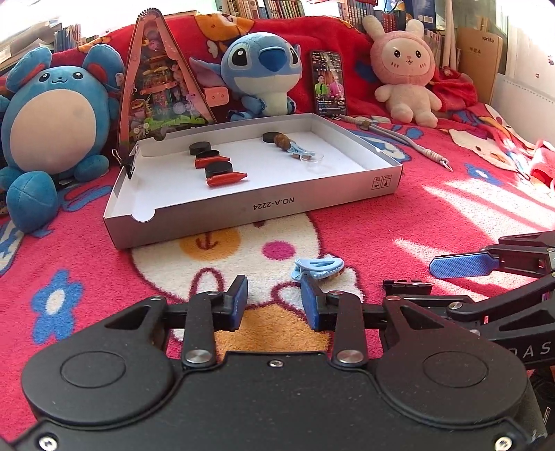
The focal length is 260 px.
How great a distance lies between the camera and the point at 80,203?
0.862 ft

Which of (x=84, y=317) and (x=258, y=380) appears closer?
(x=258, y=380)

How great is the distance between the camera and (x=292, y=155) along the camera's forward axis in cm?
35.2

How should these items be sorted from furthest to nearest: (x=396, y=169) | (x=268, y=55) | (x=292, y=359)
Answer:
(x=268, y=55) → (x=396, y=169) → (x=292, y=359)

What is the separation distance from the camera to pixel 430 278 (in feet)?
0.583

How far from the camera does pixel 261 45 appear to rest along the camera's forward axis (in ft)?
1.146

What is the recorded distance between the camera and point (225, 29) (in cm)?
39.5

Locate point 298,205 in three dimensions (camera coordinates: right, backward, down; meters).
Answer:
(0.021, -0.235, -0.012)

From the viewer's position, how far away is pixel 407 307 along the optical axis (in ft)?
0.290

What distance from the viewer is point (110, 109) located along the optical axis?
324 mm

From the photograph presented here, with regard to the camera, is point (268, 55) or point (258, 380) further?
point (268, 55)

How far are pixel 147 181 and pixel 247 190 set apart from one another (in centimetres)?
16.3

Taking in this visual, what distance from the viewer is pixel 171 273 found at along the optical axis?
0.183 m

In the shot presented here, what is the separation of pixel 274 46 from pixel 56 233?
1.336 ft

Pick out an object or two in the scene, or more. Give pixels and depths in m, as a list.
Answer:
- black binder clip (127, 160): 0.276 m
- pale blue plastic clip (300, 150): 0.338 m
- light blue plastic hair clip (317, 268): 0.175 m

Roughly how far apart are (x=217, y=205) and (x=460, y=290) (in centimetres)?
21.2

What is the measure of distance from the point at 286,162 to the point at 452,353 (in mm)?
307

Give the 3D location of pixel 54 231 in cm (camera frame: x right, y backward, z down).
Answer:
(-25.4, -21.6, 1.5)
